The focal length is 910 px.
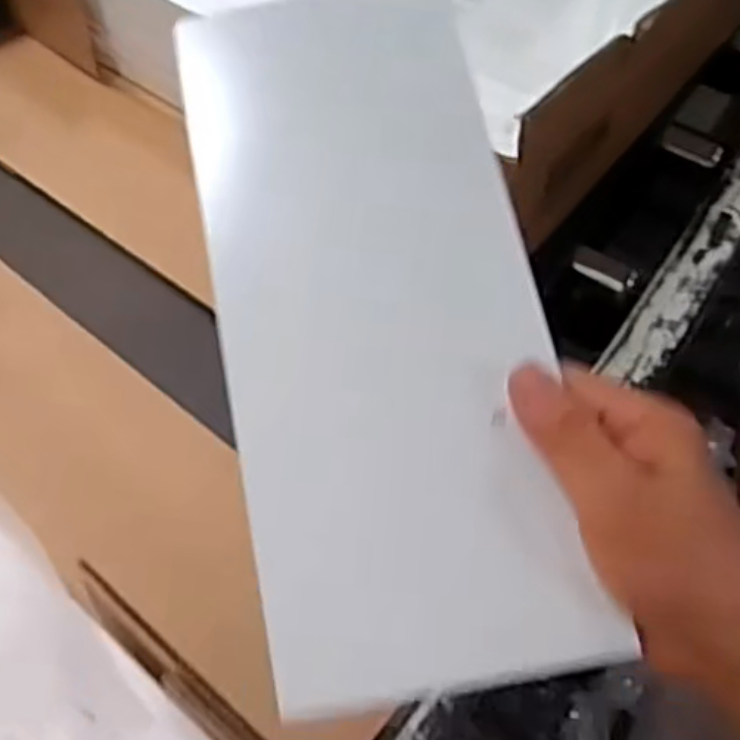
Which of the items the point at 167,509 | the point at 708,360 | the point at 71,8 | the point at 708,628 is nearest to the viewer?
the point at 708,628

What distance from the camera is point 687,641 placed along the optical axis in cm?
31.5

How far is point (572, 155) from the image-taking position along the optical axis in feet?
2.375

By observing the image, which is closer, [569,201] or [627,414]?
[627,414]

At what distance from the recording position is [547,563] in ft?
1.093

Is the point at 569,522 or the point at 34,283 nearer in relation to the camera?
the point at 569,522

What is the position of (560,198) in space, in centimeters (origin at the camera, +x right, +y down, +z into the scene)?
(15.9, -14.5, 76.6)

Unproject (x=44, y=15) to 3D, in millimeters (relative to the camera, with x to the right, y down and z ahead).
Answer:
(-339, -370, 893)

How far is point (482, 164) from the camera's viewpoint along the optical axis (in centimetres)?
37.1

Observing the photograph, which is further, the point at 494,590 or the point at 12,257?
the point at 12,257

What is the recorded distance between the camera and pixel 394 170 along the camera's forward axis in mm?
378

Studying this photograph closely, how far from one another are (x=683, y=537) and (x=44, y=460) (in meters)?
0.412

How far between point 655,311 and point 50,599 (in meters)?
0.540

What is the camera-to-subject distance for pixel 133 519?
1.795 feet

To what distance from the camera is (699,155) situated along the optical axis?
92.1 cm

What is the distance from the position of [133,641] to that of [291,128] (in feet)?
0.854

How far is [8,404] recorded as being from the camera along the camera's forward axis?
2.047 feet

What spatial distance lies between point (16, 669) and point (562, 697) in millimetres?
834

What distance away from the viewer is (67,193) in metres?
0.819

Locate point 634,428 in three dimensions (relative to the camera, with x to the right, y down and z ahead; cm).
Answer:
(9.3, 2.0, 33.2)

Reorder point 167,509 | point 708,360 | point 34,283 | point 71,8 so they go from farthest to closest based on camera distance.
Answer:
point 708,360
point 71,8
point 34,283
point 167,509

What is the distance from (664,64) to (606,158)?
3.67 inches
